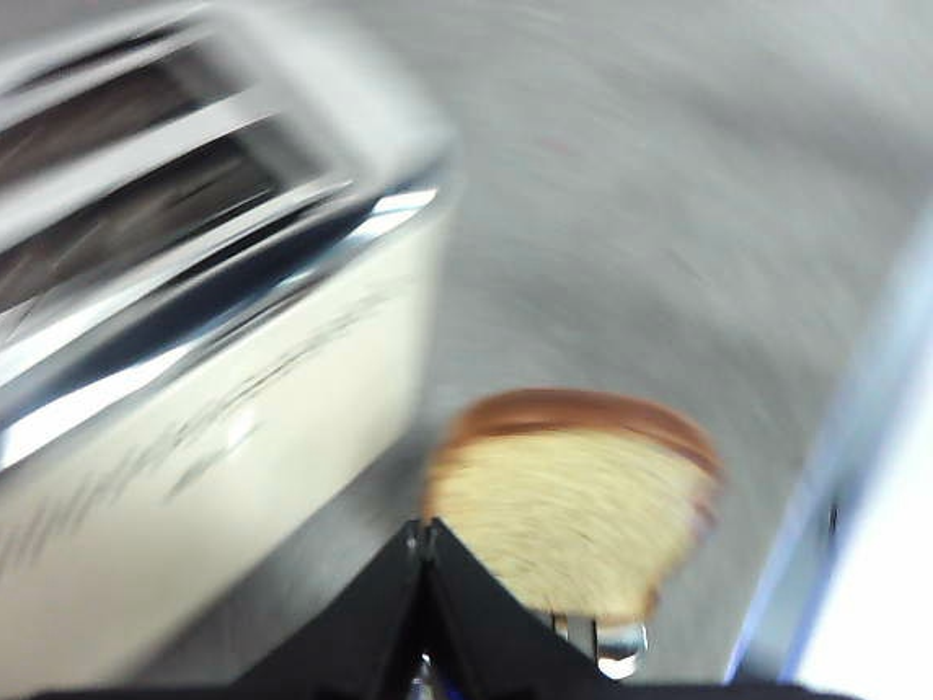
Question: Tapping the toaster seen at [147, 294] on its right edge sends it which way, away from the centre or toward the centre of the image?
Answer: away from the centre

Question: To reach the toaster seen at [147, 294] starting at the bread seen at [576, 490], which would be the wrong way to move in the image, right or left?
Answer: right

